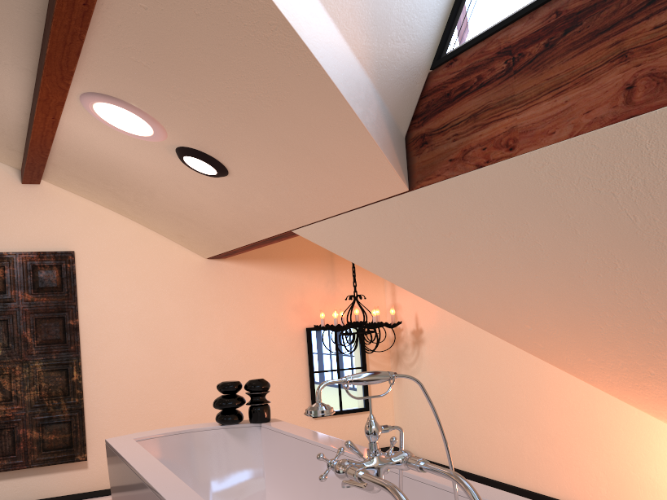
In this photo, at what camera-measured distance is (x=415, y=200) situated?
2491 mm

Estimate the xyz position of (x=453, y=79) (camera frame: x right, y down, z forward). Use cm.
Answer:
(37, -52, 226)

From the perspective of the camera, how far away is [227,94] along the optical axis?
2364 mm

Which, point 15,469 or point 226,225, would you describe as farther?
point 15,469

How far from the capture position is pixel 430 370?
4837 millimetres

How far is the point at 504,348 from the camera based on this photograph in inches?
163

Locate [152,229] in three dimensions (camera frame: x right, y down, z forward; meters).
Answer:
(-1.16, -0.13, 4.64)

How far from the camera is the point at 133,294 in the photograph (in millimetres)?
4574

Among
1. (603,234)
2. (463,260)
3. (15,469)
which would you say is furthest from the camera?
(15,469)

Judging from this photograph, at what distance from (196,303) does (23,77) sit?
2.17 metres

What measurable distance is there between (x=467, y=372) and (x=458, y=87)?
2.60 meters

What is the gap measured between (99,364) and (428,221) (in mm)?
2744

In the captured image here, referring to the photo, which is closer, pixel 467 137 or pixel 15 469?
pixel 467 137

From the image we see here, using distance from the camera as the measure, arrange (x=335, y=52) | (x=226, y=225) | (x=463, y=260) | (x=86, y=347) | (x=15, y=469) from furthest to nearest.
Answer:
1. (x=86, y=347)
2. (x=15, y=469)
3. (x=226, y=225)
4. (x=463, y=260)
5. (x=335, y=52)

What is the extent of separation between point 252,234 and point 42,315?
4.87 ft

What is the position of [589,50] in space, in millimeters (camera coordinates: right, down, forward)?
(609, -473, 1764)

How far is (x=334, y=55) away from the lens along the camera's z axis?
2061 millimetres

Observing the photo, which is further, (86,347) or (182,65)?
(86,347)

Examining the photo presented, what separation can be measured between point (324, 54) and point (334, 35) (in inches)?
4.1

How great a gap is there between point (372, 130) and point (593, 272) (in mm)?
776

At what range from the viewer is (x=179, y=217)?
4092 millimetres

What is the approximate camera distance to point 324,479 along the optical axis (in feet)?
5.54

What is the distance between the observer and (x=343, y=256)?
322 cm
